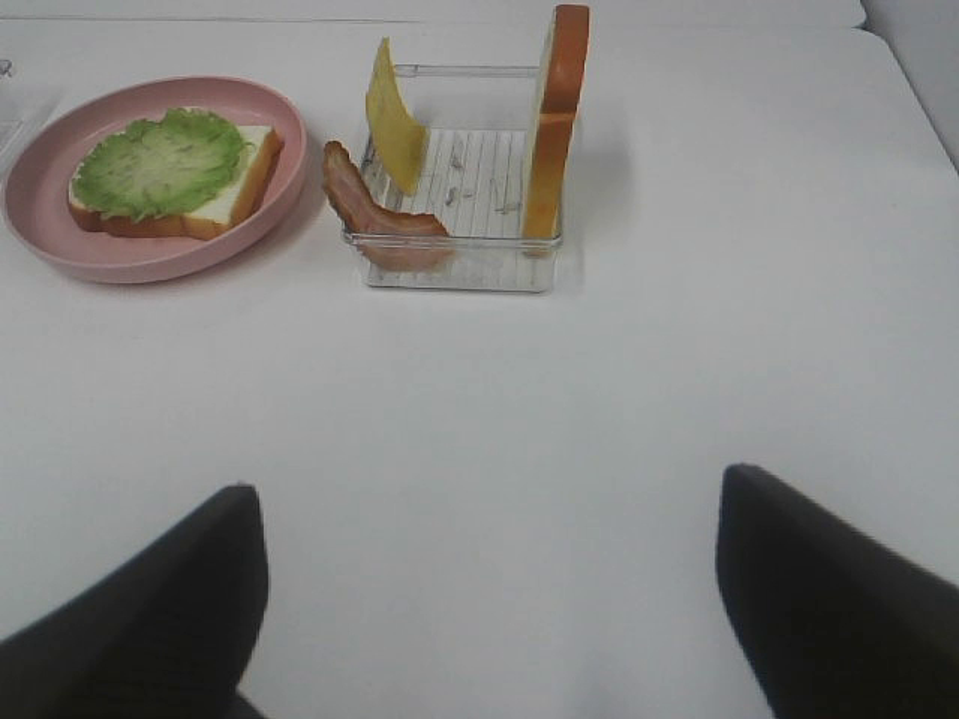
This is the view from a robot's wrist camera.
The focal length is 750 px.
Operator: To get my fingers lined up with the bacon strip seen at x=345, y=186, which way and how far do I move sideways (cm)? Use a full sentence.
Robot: The side offset from the fingertips to the bacon strip seen at x=345, y=186 works out to 7.2 cm left.
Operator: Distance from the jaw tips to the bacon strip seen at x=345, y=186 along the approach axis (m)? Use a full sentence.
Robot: The forward distance from the fingertips along the approach axis to the bacon strip seen at x=345, y=186 is 0.342 m.
